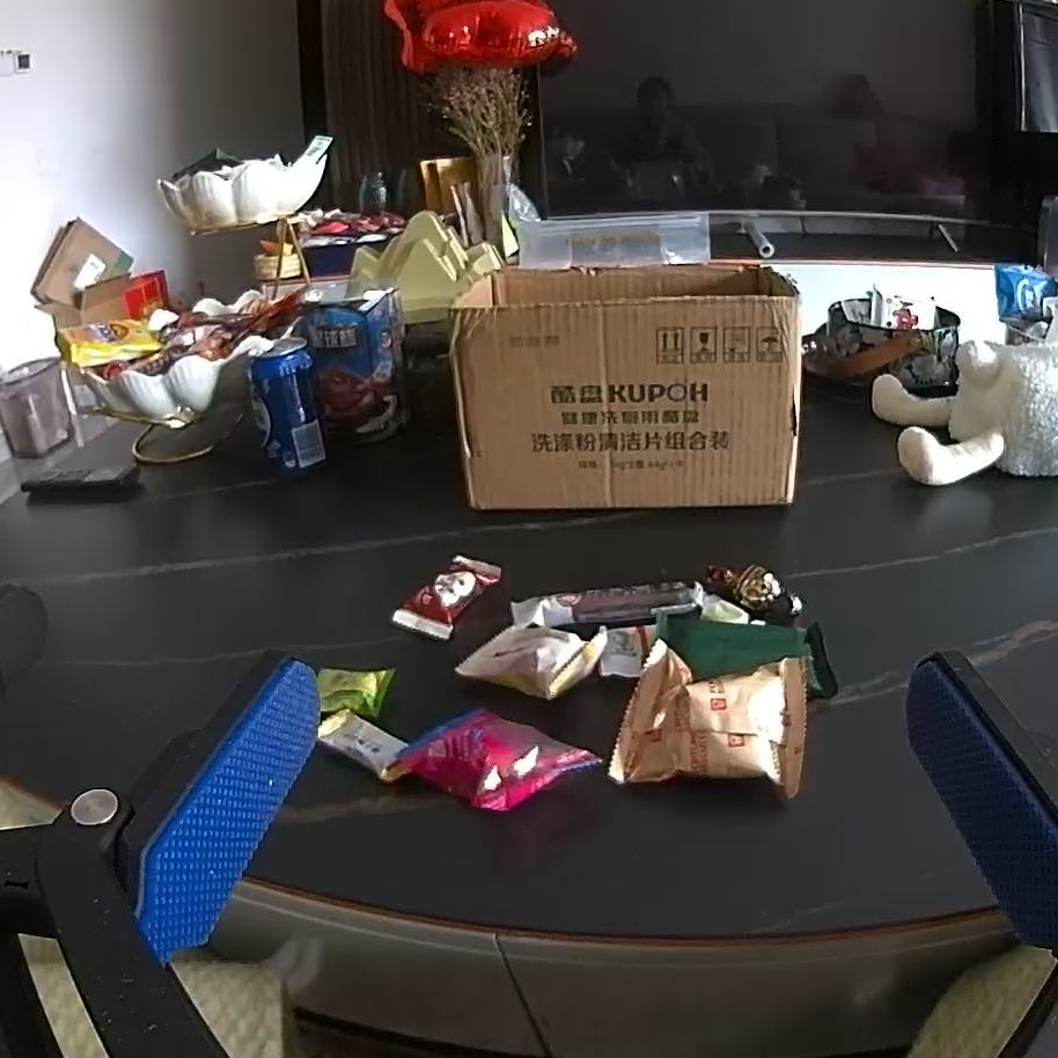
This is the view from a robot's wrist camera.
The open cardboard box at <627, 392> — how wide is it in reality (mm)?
Around 230 mm
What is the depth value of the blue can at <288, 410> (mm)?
Around 560 mm
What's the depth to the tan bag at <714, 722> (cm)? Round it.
Around 28 cm
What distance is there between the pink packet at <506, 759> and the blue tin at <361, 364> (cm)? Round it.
Around 44 cm
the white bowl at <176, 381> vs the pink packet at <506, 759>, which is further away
The white bowl
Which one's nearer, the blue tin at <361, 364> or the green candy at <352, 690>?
The green candy
